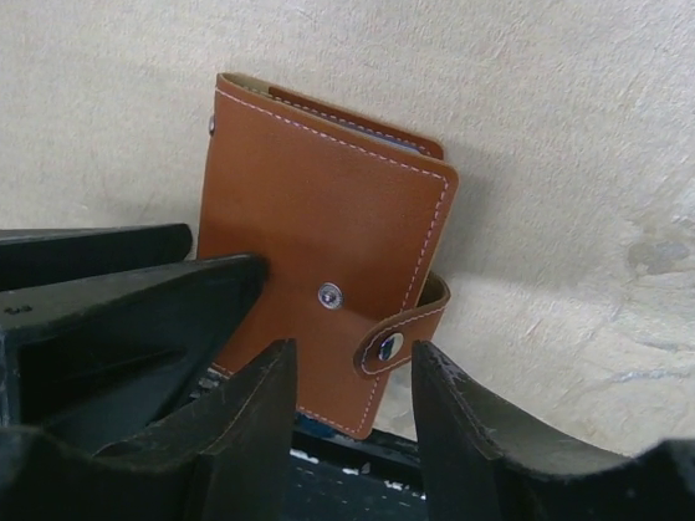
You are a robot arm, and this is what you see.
**Tell which is farther away: the point at x=83, y=101 or the point at x=153, y=272. Use a full sentence.**
Between the point at x=83, y=101 and the point at x=153, y=272, the more distant from the lens is the point at x=83, y=101.

**How much distance separates the camera from the point at x=557, y=374? Use a full sentence.**
From the viewpoint of this photo, the point at x=557, y=374 is 184 millimeters away.

**The point at x=357, y=203 — depth? Use a full sentence.**
Seen from the camera, the point at x=357, y=203 lies at a depth of 155 millimeters.

**Along the viewing direction, how far away is the point at x=506, y=230? Use a full sentence.**
From where the picture was taken, the point at x=506, y=230 is about 167 millimeters away.

**Let me know the depth of the point at x=362, y=188. Use a full sentence.**
From the lens, the point at x=362, y=188 is about 153 millimeters away.

**Kindly provide the distance between the point at x=83, y=101 and the point at x=357, y=203. Use a full sentence.**
Measured in 3D, the distance from the point at x=83, y=101 to the point at x=357, y=203 is 111 millimeters.

